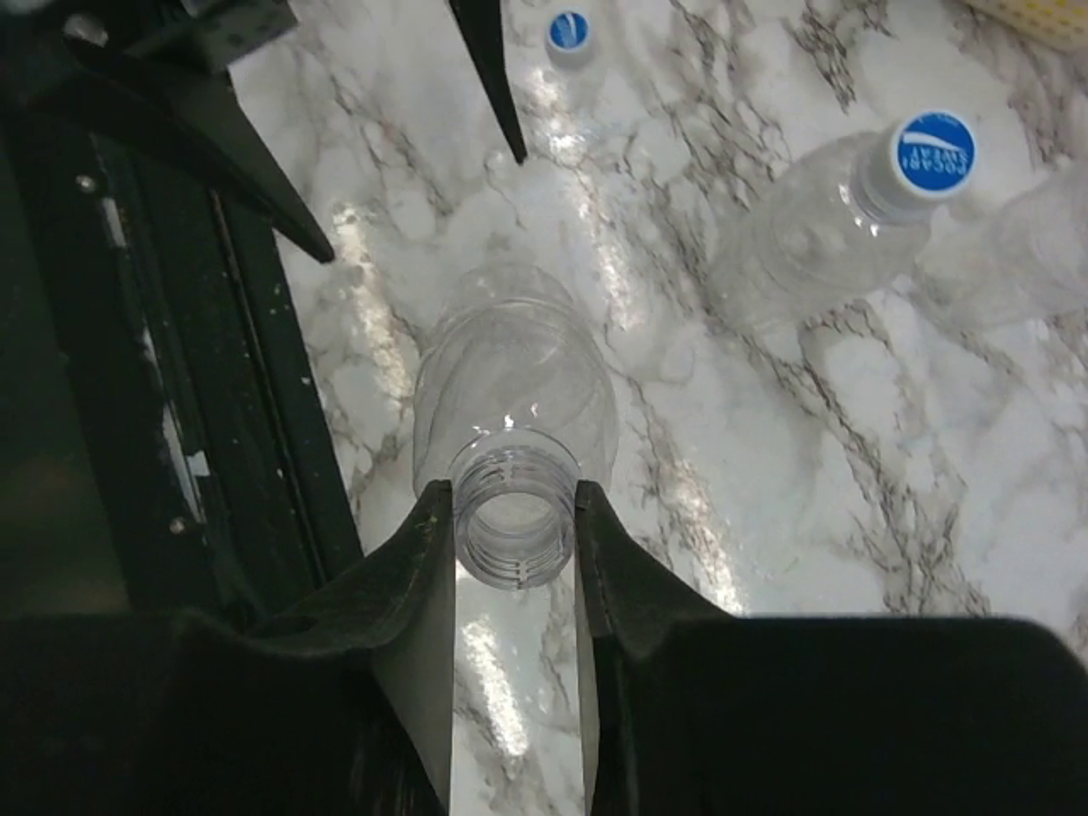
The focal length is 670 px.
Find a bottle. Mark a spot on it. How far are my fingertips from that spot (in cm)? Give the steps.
Where the fingertips would meet: pixel (521, 500), depth ≈ 14.9 cm
Bottle: pixel (840, 225), depth ≈ 24.6 cm
Forward = object depth - fingertip depth = 24.6 - 14.9 = 9.7 cm
Right of the fingertips ≈ 11.4 cm
Down from the fingertips ≈ -8.9 cm
Distance = √(forward² + right² + down²) = √(9.7² + 11.4² + (-8.9)²) = 17.4 cm
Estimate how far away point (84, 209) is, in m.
0.45
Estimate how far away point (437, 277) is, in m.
0.43
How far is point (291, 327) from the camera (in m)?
0.45
